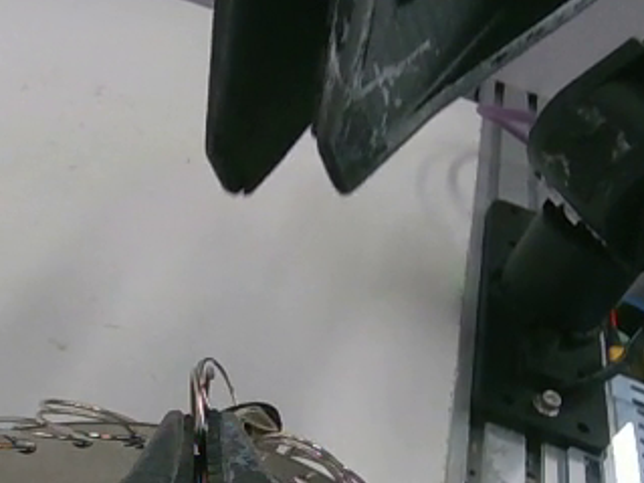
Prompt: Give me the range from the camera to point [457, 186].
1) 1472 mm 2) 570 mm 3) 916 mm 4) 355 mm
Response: 2) 570 mm

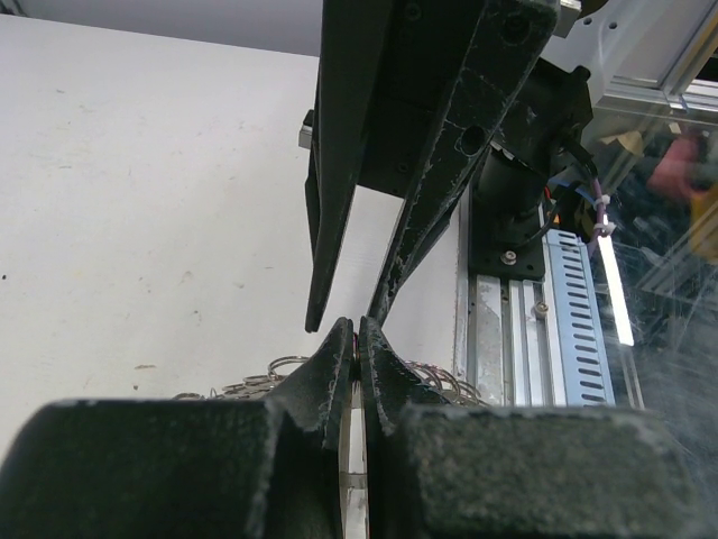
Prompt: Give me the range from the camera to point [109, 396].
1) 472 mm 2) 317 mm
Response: 2) 317 mm

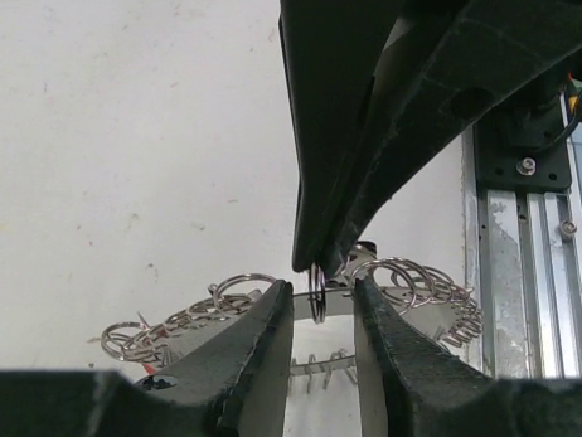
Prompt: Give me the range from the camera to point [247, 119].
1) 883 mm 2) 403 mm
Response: 2) 403 mm

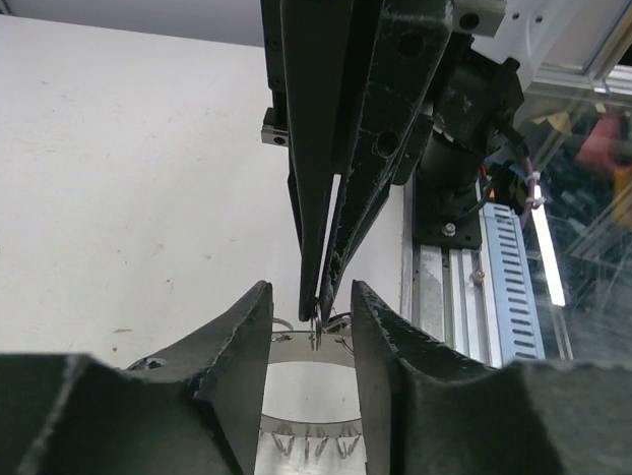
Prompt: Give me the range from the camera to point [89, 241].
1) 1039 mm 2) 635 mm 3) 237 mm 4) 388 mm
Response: 4) 388 mm

